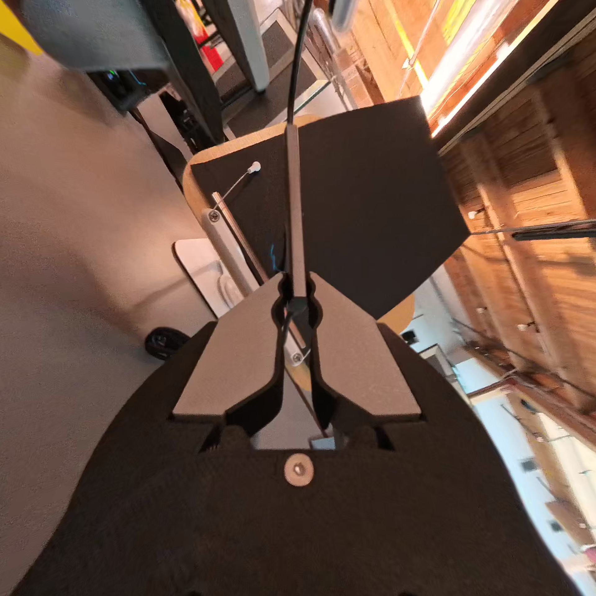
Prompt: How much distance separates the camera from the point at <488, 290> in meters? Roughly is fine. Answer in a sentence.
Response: It's roughly 4.9 meters from the lens.

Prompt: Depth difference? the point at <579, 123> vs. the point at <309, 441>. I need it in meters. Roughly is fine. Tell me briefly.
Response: Around 1.8 meters deeper.

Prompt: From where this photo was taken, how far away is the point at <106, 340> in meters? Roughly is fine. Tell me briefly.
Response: Depth: 0.2 meters.

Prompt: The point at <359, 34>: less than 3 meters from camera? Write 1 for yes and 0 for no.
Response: 0

